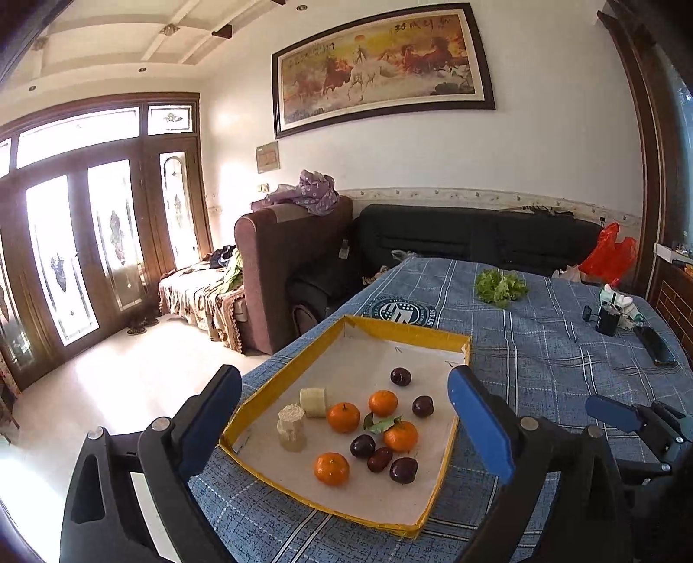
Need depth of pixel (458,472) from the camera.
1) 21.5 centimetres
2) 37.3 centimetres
1
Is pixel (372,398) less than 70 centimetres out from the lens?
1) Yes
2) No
1
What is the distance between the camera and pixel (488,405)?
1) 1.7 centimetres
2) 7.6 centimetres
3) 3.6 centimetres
2
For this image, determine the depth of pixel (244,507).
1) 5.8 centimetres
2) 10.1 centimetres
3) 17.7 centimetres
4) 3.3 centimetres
3
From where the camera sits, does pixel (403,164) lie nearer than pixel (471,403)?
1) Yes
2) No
2
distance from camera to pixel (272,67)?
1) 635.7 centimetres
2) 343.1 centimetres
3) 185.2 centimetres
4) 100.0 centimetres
3
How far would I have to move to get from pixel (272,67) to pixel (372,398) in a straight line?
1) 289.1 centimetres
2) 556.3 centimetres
1
